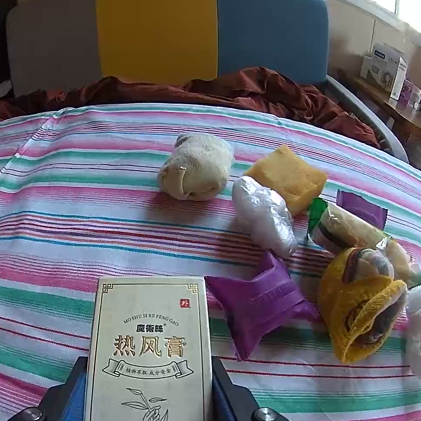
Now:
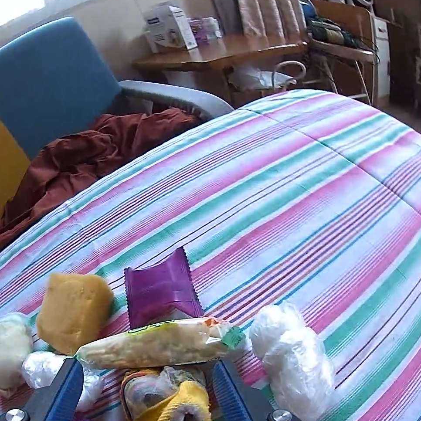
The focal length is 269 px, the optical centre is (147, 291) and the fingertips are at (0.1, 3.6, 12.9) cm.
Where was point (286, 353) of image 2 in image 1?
out of view
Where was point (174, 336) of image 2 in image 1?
[390, 248]
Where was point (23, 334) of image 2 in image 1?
[230, 162]
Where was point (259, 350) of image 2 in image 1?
[415, 306]
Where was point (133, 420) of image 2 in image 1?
[352, 280]
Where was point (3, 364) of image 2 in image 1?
[210, 166]
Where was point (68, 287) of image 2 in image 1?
[296, 163]
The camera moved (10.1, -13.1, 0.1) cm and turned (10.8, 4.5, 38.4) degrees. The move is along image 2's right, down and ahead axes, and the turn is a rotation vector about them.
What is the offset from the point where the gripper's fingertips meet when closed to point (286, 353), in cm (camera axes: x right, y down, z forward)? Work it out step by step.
Match in image 1: out of view, so can't triangulate
Depth: about 13.5 cm
Right of the camera: about 7.9 cm
Down from the camera: about 3.5 cm
From the fingertips = (right, down, depth) - fingertips = (7.9, 3.5, 13.5) - (0.1, 3.6, 12.9) = (7.8, -0.1, 0.6) cm
Between the fingers? no
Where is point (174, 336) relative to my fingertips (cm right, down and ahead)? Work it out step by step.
Match in image 1: (390, 248)
Lens distortion: too large to triangulate
Depth: about 15.5 cm
Right of the camera = (x - centre x) * depth / focal length = (174 - 147) * 15.5 / 269 = 1.6 cm
Down from the camera = (y - centre y) * depth / focal length = (336 - 291) * 15.5 / 269 = 2.6 cm
From the fingertips = (right, down, depth) - fingertips = (1.6, 2.6, 15.5) - (0.1, 3.6, 12.9) = (1.5, -1.0, 2.6) cm
Between the fingers? no
